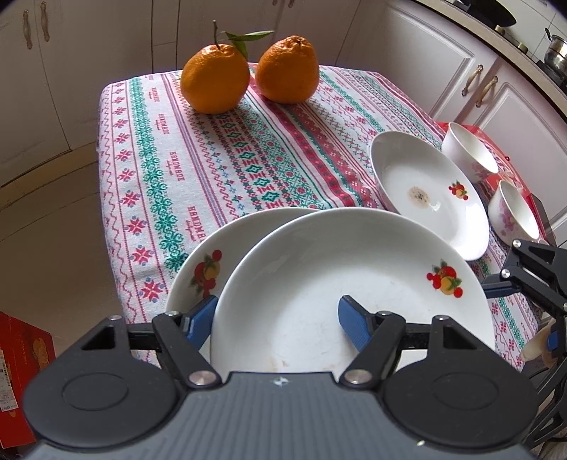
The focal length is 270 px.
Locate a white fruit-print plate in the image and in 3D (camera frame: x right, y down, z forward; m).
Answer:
[319,283], at (0.023, 0.027, 0.156)

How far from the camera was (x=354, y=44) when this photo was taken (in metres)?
0.92

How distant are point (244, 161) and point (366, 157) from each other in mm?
149

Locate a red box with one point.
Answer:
[21, 354]

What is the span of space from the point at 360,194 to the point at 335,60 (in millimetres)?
1133

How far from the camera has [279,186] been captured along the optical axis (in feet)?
0.78

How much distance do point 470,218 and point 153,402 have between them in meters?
0.36

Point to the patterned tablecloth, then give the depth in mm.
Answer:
(248, 159), 245 mm

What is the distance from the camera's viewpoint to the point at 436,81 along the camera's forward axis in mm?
696

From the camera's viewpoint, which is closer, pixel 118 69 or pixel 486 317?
pixel 486 317

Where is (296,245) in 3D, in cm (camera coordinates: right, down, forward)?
(0.9, 0.4, 15.3)

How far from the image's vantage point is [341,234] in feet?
0.54

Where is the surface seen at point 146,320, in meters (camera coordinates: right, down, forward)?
(-0.089, 0.054, 0.153)

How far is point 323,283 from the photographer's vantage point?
0.515 feet

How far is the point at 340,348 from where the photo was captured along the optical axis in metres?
0.14

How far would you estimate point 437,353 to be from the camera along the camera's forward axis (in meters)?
0.06

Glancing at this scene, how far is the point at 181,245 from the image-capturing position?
0.611 feet

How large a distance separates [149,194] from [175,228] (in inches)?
1.68

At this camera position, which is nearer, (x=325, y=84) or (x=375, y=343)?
(x=375, y=343)

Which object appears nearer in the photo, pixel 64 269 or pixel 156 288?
pixel 156 288
